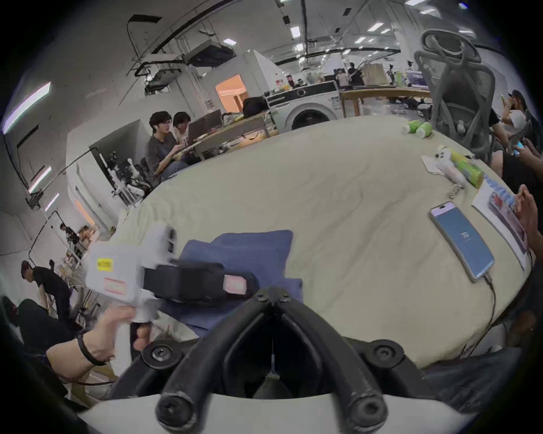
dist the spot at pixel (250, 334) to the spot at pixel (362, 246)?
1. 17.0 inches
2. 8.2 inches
2. 8.2 inches
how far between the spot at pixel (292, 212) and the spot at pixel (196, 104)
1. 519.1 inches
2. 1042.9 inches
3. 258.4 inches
3. 258.4 inches
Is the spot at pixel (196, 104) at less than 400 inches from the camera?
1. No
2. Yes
2. Yes
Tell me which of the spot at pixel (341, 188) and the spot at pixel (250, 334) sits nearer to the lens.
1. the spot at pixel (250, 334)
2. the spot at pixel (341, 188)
1. the spot at pixel (250, 334)
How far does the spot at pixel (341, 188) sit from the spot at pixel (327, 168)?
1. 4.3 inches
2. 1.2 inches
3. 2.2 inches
1. 4.3 inches
